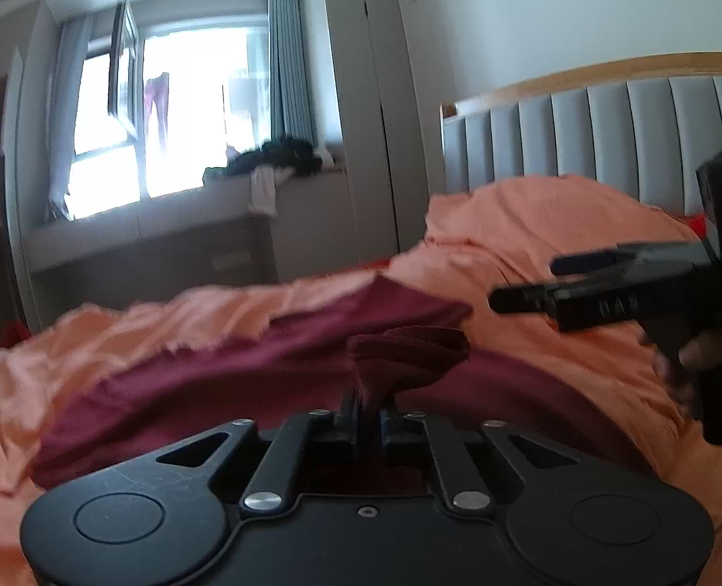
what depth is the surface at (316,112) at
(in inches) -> 85.7 in
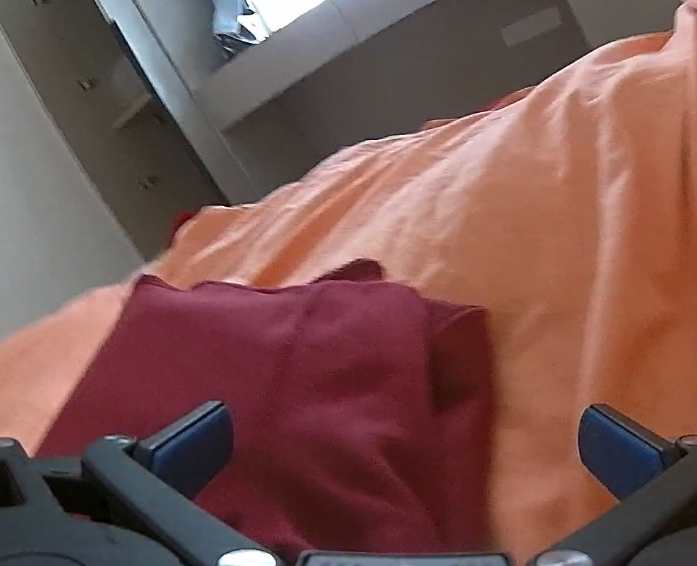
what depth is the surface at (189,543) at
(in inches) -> 2.5 in
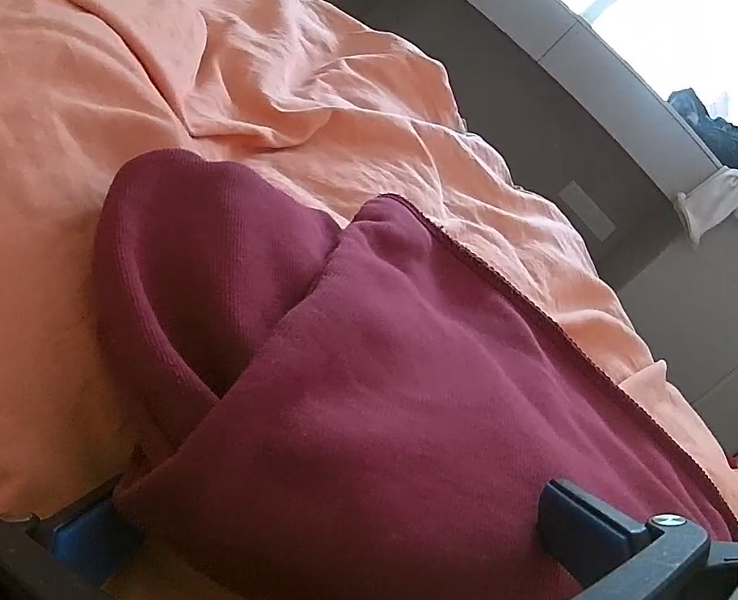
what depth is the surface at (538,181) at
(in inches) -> 92.4 in
